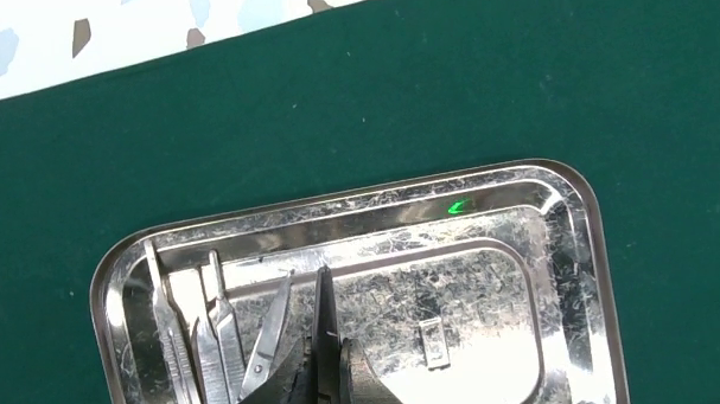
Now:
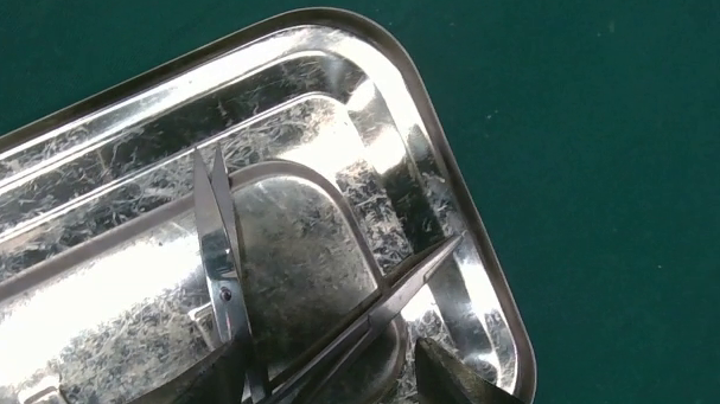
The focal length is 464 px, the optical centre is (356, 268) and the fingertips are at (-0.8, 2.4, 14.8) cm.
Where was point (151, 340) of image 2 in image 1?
[389, 331]
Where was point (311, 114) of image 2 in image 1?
[522, 217]
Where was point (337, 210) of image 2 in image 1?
[523, 280]
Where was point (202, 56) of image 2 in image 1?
[471, 168]
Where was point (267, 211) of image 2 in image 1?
[482, 269]
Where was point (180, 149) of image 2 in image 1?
[442, 218]
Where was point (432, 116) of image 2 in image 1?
[599, 236]
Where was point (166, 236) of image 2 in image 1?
[417, 268]
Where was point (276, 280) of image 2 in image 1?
[475, 315]
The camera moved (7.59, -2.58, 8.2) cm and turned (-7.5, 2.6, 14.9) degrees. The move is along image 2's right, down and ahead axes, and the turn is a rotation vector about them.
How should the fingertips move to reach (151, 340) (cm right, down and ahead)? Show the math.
In image 1: (389, 331)
Lens distortion: small
Without the rotation = (389, 331) rotated by (7.5, -2.6, -14.9) degrees = (375, 263)
Parallax in x = 375 - 151 = 224 px
Pixels from centre = 375 - 356 = 19 px
Depth = (focal length * move right - pixels from centre * move ahead) / parallax = (464 * 7.59 - 19 * 8.2) / 224 = (3521.76 - 155.8) / 224 = 3365.96 / 224 = 15.0 cm
Right of the camera = (x - centre x) * depth / focal length = (151 - 356) * 15.0 / 464 = -6.6 cm
Down from the camera = (y - centre y) * depth / focal length = (340 - 268) * 15.0 / 464 = 2.3 cm
Offset = (right, down, depth) - fingertips = (-6.6, 2.3, 15.0) - (-0.8, 2.4, 14.8) = (-5.8, -0.1, 0.2) cm
Would closing now pinch that exact spot? no
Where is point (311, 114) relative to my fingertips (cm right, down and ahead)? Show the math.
In image 1: (522, 217)
Lens distortion: small
Without the rotation = (522, 217) rotated by (7.5, -2.6, -14.9) degrees = (476, 117)
Parallax in x = 476 - 311 = 165 px
Pixels from centre = 476 - 356 = 120 px
Depth = (focal length * move right - pixels from centre * move ahead) / parallax = (464 * 7.59 - 120 * 8.2) / 165 = (3521.76 - 984) / 165 = 2537.76 / 165 = 15.4 cm
Right of the camera = (x - centre x) * depth / focal length = (311 - 356) * 15.4 / 464 = -1.5 cm
Down from the camera = (y - centre y) * depth / focal length = (114 - 268) * 15.4 / 464 = -5.1 cm
Offset = (right, down, depth) - fingertips = (-1.5, -5.1, 15.4) - (-0.8, 2.4, 14.8) = (-0.7, -7.5, 0.6) cm
Would closing now pinch that exact spot? no
